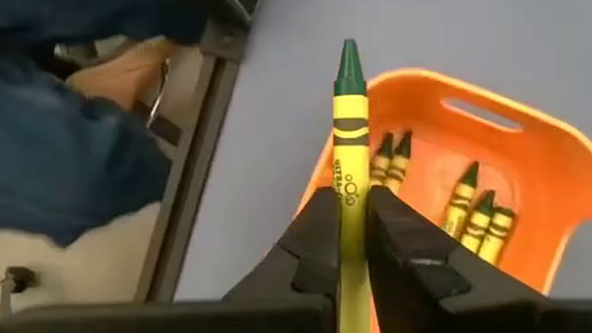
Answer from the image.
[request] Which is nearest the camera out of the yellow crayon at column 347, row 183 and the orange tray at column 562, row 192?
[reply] The yellow crayon
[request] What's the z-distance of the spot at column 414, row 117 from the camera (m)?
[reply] 0.213 metres
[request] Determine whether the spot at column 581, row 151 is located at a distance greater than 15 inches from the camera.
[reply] Nope
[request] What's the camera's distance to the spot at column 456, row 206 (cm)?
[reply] 21.6 centimetres
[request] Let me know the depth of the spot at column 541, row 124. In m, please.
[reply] 0.169 metres
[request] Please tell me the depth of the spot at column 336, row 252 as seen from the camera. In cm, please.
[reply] 7.5 centimetres
